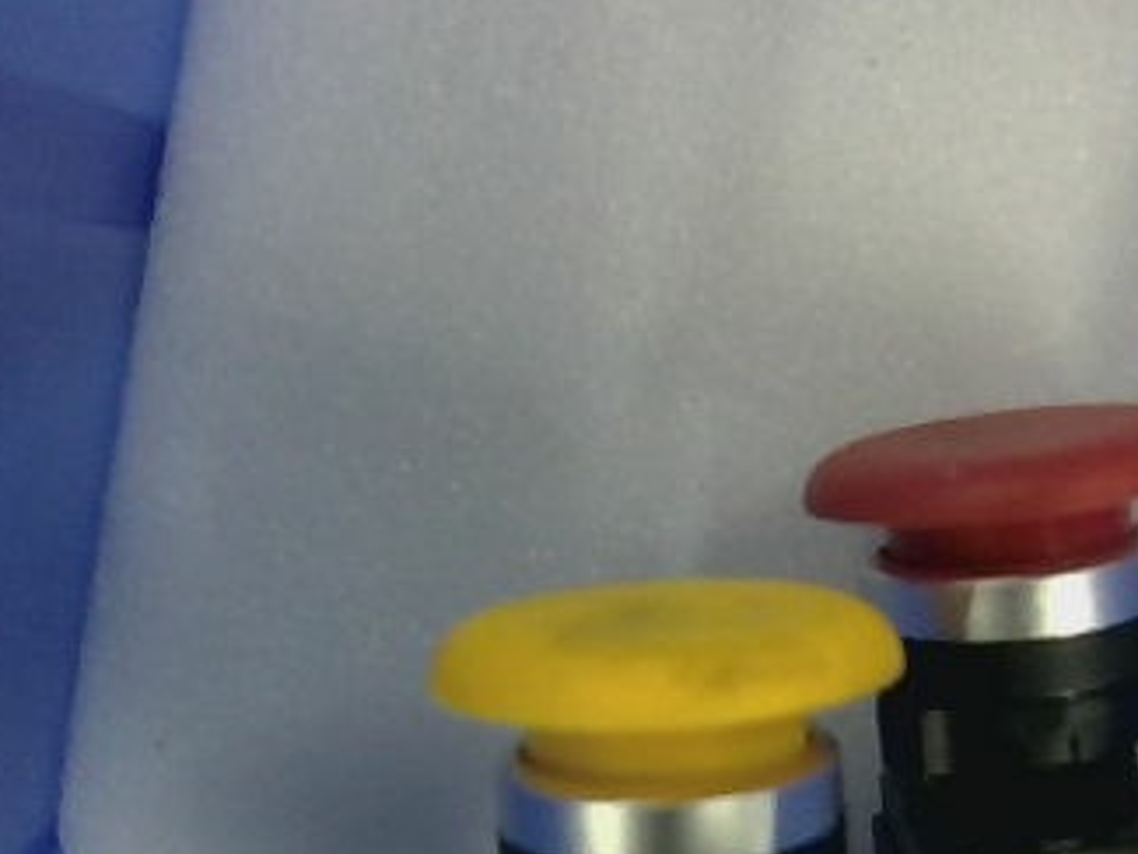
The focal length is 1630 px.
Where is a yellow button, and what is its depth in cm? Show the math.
Location: (653, 687)
Edges: (432, 689), (873, 689)
Size in the image = 873 - 432 = 441 px
True size: about 3.9 cm
Distance from the camera = focal length * true size / size in the image = 1630 * 3.9 / 441 = 14.4 cm
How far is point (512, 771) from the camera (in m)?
0.142
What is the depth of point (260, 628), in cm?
18.7
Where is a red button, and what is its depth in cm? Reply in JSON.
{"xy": [1027, 491], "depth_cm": 14.6}
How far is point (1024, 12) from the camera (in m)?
0.170
